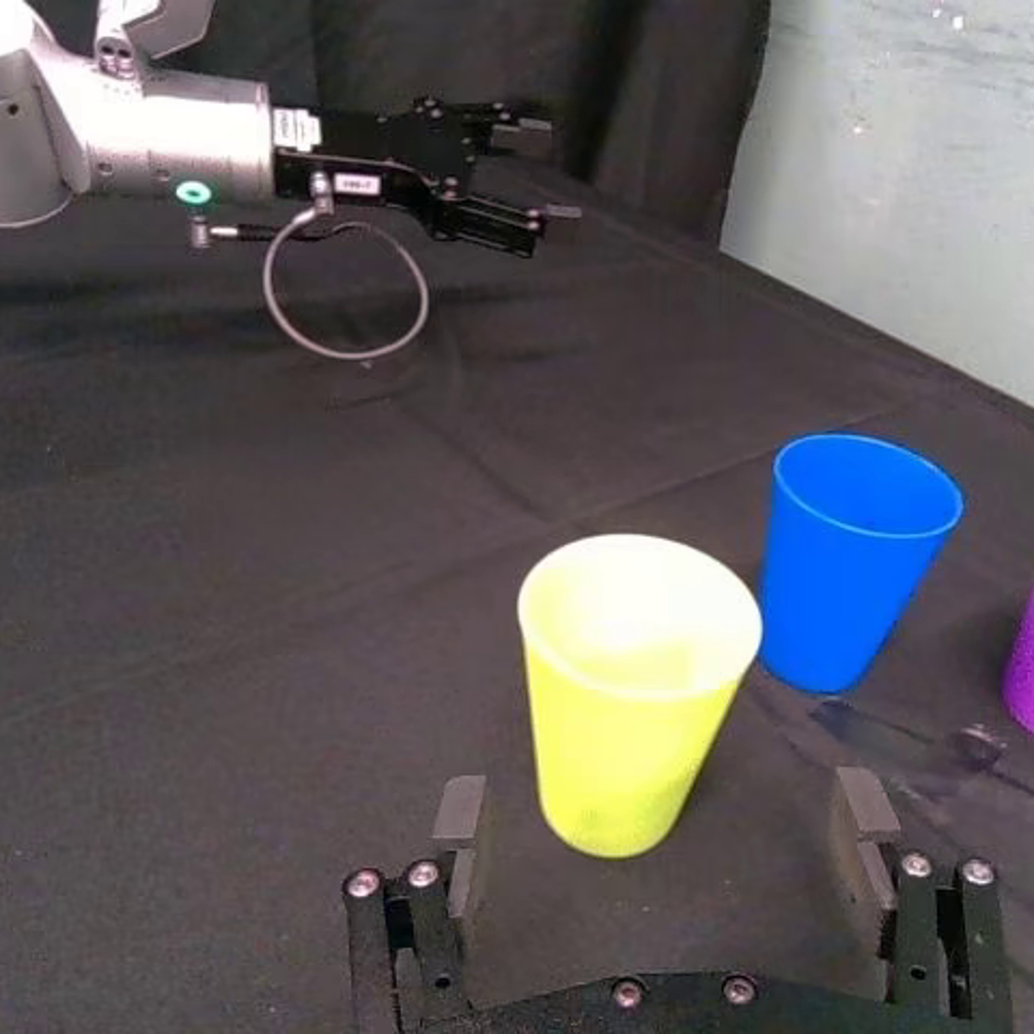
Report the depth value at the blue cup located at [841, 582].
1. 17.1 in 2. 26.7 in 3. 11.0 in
3
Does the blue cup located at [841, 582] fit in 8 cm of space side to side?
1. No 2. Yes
2
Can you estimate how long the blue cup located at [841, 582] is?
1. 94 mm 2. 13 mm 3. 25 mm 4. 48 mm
1
